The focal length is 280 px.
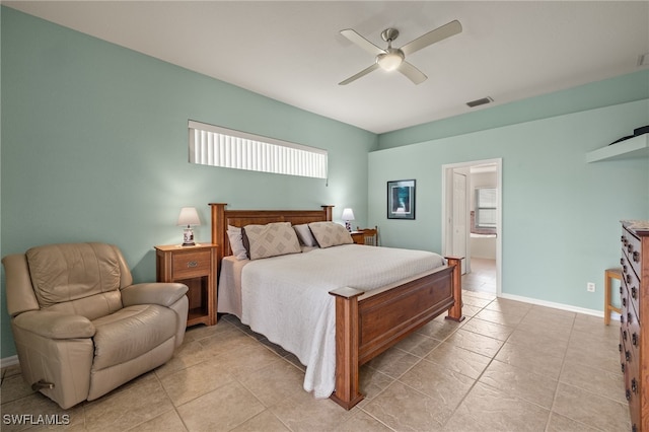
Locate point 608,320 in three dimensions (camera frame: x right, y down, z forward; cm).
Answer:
(321, 119, 314)

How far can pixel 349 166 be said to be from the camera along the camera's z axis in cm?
546

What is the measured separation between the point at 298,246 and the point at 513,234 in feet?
10.3

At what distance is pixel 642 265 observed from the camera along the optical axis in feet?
4.49

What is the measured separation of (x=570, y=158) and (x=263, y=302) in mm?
4170

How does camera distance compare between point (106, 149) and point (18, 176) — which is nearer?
point (18, 176)

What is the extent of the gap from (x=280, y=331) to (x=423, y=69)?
10.8 feet

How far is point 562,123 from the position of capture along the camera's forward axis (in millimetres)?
3629

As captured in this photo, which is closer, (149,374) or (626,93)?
(149,374)

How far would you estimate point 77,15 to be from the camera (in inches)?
94.7

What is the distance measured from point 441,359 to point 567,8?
3.11 m

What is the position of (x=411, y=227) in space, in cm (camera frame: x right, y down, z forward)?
(164, 22, 526)

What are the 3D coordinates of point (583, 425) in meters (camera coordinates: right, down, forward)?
(1.55, 1.25, 1.66)

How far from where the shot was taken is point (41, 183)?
2.45 m

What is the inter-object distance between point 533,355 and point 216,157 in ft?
13.1

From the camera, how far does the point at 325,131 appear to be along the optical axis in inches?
196

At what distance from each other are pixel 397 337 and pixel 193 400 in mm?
1600

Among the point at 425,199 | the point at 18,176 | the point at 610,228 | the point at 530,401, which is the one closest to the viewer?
the point at 530,401

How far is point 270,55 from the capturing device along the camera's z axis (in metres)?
2.98

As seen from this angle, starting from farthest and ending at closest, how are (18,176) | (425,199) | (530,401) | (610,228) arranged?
(425,199), (610,228), (18,176), (530,401)

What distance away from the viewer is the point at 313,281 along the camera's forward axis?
7.19 feet

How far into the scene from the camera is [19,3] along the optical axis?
2266 millimetres

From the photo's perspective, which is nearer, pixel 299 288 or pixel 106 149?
pixel 299 288
